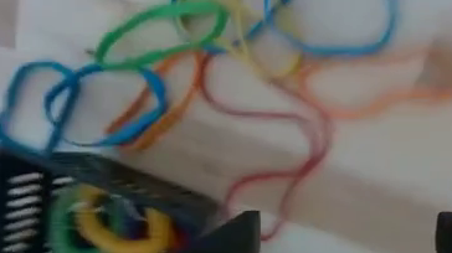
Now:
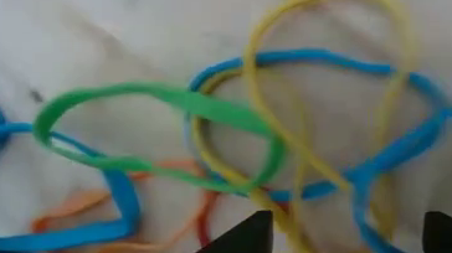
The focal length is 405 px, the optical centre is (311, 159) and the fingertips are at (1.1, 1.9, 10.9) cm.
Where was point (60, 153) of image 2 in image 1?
[111, 69]
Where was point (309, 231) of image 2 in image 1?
[258, 56]
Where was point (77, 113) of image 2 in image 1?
[116, 48]
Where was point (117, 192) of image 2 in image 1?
[152, 85]
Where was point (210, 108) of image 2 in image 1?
[185, 7]
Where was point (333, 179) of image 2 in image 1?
[262, 19]
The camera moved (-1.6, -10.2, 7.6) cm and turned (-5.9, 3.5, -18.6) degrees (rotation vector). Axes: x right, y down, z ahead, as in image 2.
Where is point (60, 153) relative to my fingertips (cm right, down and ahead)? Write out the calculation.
In image 1: (111, 69)
Lens distortion: small
Corrected for the turn = (111, 69) rotated by (5.9, -3.5, 18.6) degrees = (121, -47)
Shift in y = -47 - 153 = -200 px
Pixels from centre = -47 - 159 = -206 px
Depth = (focal length * move down - pixels from centre * move ahead) / shift = (405 * (-10.2) - (-206) * 7.6) / (-200) = (-4131 - (-1565.6)) / (-200) = -2565.4 / (-200) = 12.8 cm
Right of the camera = (x - centre x) * depth / focal length = (60 - 311) * 12.8 / 405 = -7.9 cm
Down from the camera = (y - centre y) * depth / focal length = (153 - 159) * 12.8 / 405 = -0.2 cm
Offset = (right, down, depth) - fingertips = (-7.9, -0.2, 12.8) - (1.1, 1.9, 10.9) = (-9.0, -2.1, 1.9) cm
Between the fingers? no
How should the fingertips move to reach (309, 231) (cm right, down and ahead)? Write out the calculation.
In image 1: (258, 56)
Lens distortion: small
Corrected for the turn = (258, 56) rotated by (5.9, -3.5, 18.6) degrees = (275, -6)
Shift in y = -6 - 231 = -237 px
Pixels from centre = -6 - 159 = -165 px
Depth = (focal length * move down - pixels from centre * move ahead) / shift = (405 * (-10.2) - (-165) * 7.6) / (-237) = (-4131 - (-1254)) / (-237) = -2877 / (-237) = 12.1 cm
Right of the camera = (x - centre x) * depth / focal length = (309 - 311) * 12.1 / 405 = -0.1 cm
Down from the camera = (y - centre y) * depth / focal length = (231 - 159) * 12.1 / 405 = 2.2 cm
Offset = (right, down, depth) - fingertips = (-0.1, 2.2, 12.1) - (1.1, 1.9, 10.9) = (-1.2, 0.3, 1.2) cm
Between the fingers? maybe
